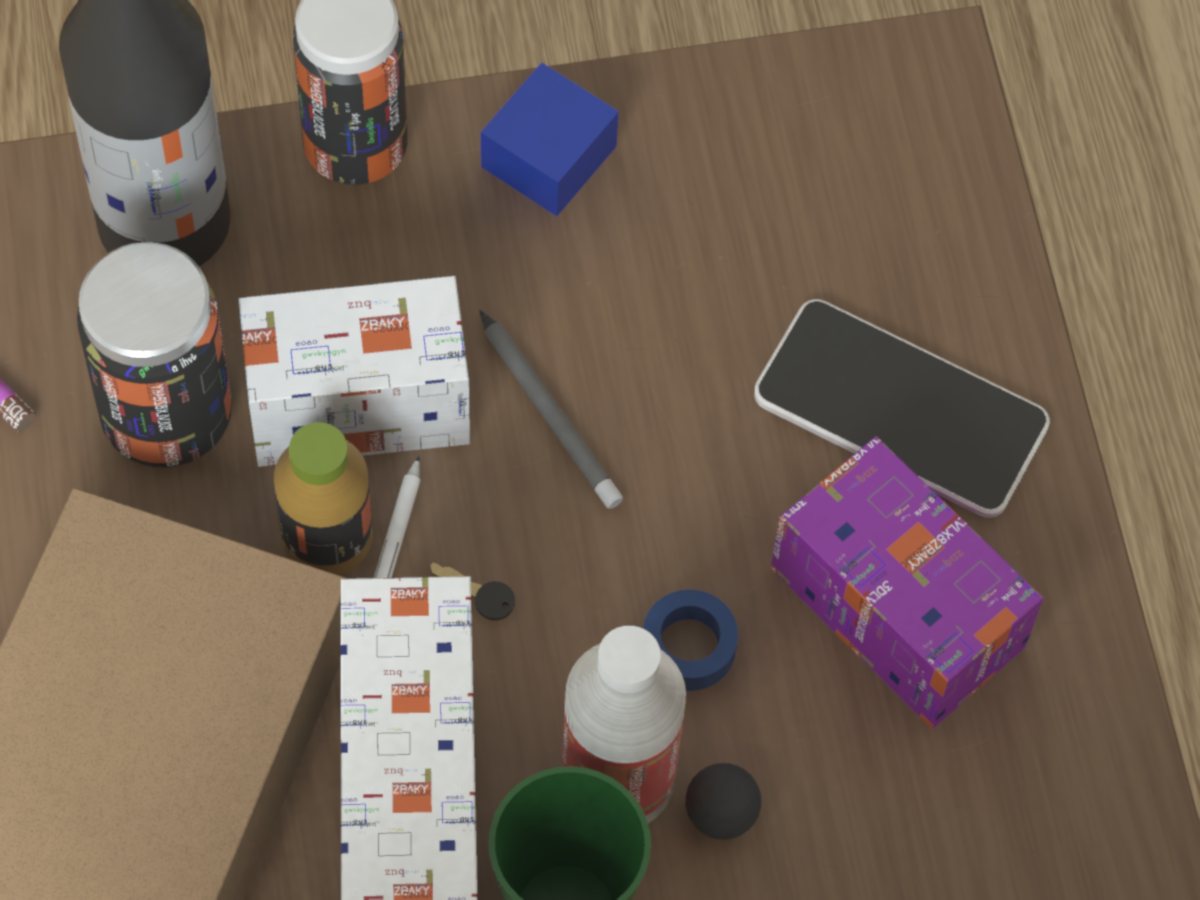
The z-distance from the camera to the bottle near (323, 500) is 1.8 m.
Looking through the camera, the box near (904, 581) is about 1.8 m away.
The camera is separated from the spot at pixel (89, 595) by 1.8 m.
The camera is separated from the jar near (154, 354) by 1.8 m.
